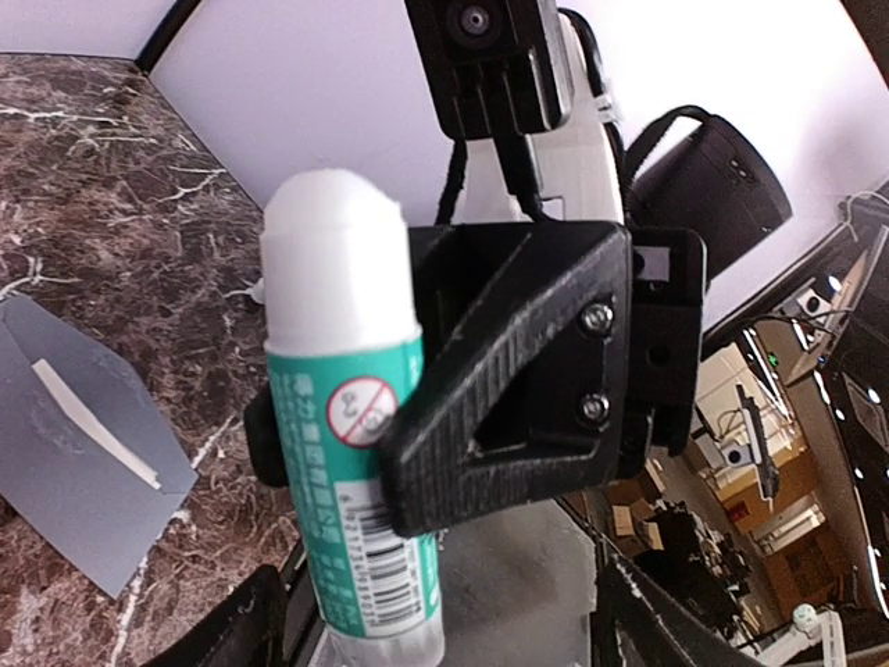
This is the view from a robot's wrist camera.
What side-to-side motion aligns the claw with the white cap located at 335,246? Answer in a sentence.

The left/right displacement of the white cap located at 335,246 relative to the tool tip is 15mm to the left.

